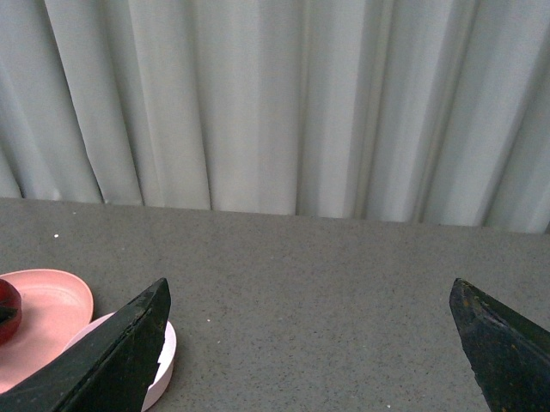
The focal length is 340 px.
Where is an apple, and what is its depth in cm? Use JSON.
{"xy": [10, 298], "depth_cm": 40.9}
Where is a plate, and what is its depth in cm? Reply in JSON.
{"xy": [56, 298], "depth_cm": 48.4}
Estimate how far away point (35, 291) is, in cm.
49.1
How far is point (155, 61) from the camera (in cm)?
54.3
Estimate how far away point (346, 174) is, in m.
0.641
